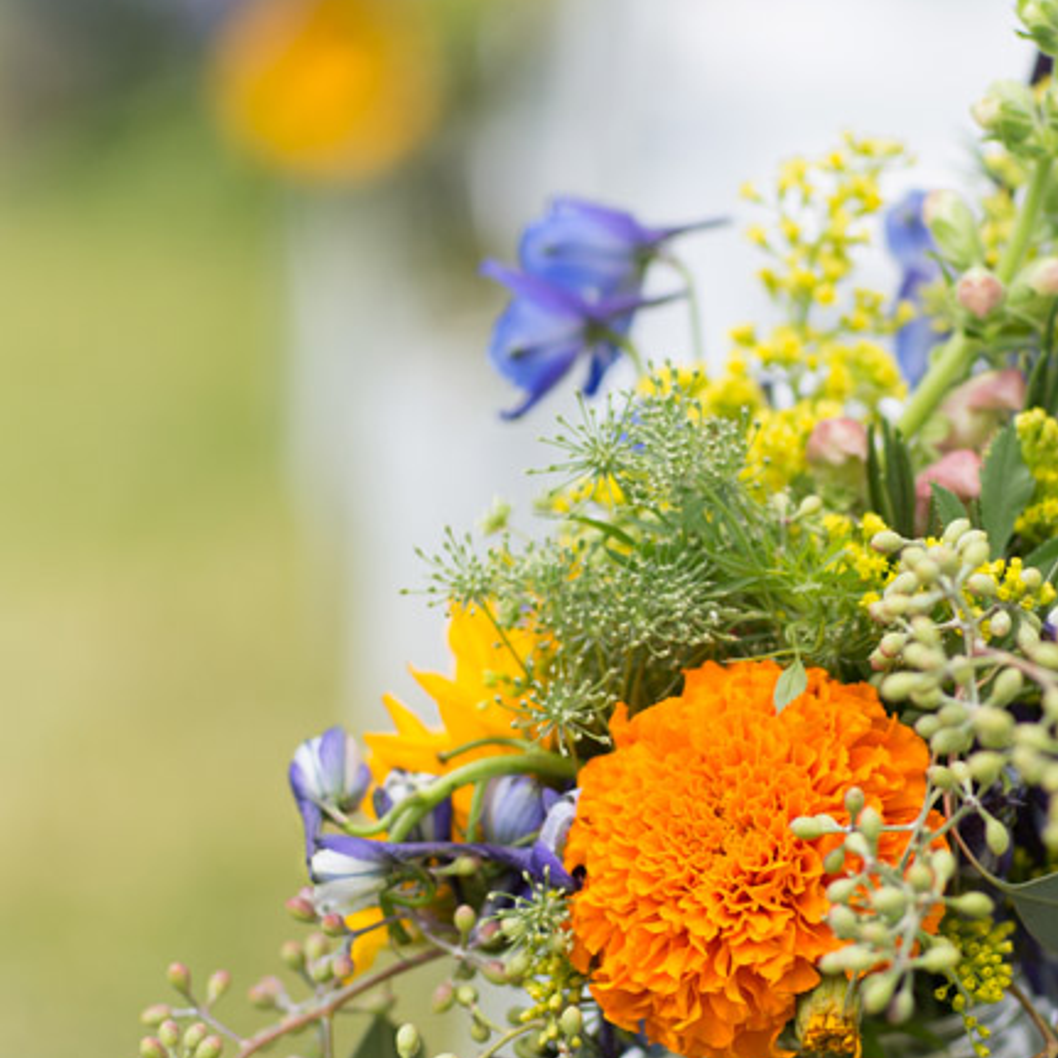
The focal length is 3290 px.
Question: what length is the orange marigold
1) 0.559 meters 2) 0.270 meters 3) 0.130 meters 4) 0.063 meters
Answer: 4

